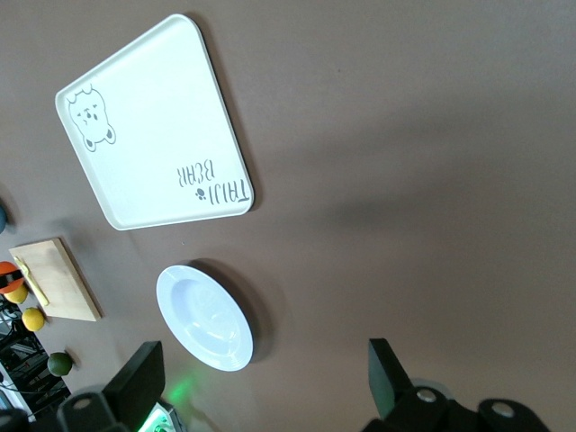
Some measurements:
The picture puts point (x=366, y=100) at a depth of 35.8 centimeters.
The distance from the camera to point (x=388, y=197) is 38.6 centimeters.
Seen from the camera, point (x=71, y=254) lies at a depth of 86.7 centimeters.
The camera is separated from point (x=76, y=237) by 81.4 centimeters.
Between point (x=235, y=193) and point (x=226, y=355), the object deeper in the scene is point (x=226, y=355).
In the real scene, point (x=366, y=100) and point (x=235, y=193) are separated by 22.8 centimeters, point to point.
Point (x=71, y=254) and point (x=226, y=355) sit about 51.8 centimeters from each other.
